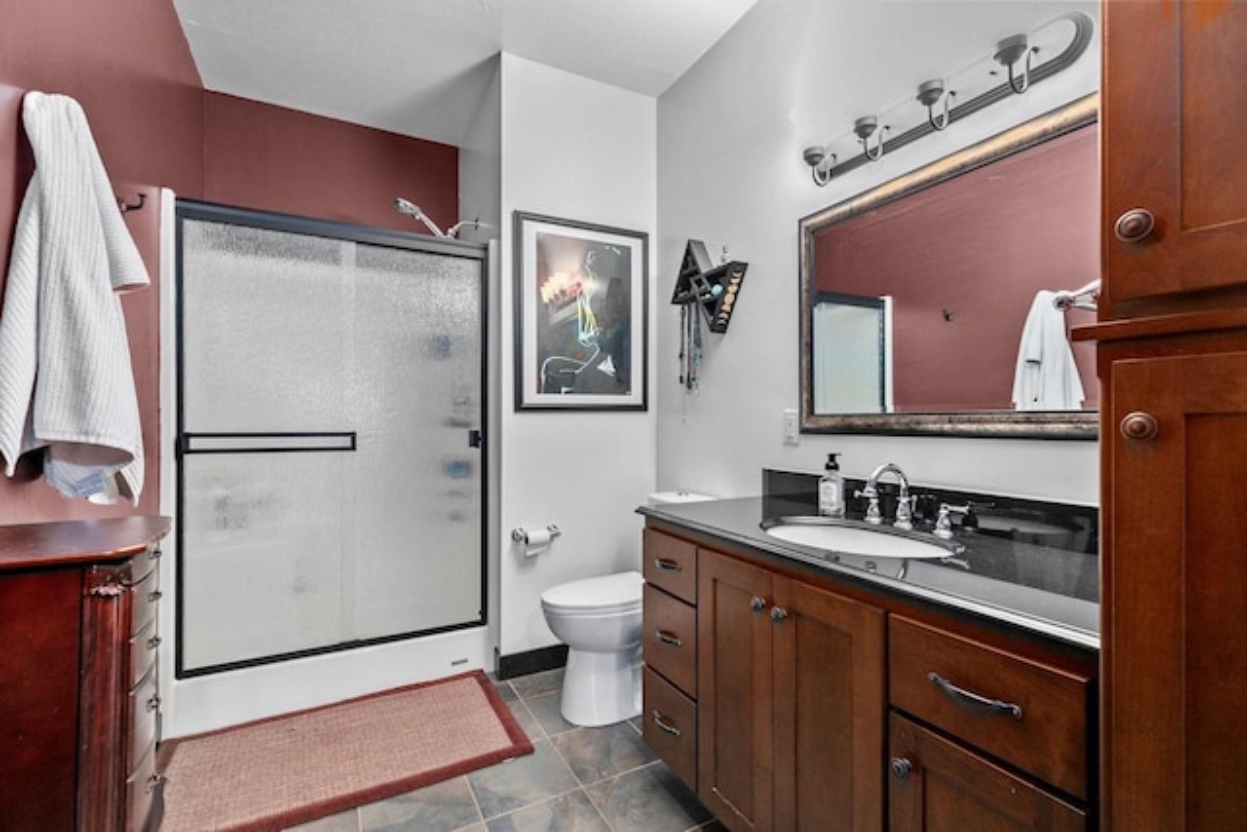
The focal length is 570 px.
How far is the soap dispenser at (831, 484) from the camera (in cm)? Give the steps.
Endpoints: (830, 452), (832, 517)
Physical span ≈ 19.0 cm
Apparent span = sqrt((832 - 830)^2 + (517 - 452)^2) = 65 px
Distance = focal length * physical span / apparent span = 570 * 19.0 / 65 = 166.6 cm
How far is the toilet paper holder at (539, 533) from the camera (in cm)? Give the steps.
Endpoints: (511, 538), (561, 533)
Physical span ≈ 22.2 cm
Apparent span = sqrt((561 - 511)^2 + (538 - 533)^2) = 50 px
Distance = focal length * physical span / apparent span = 570 * 22.2 / 50 = 253.1 cm
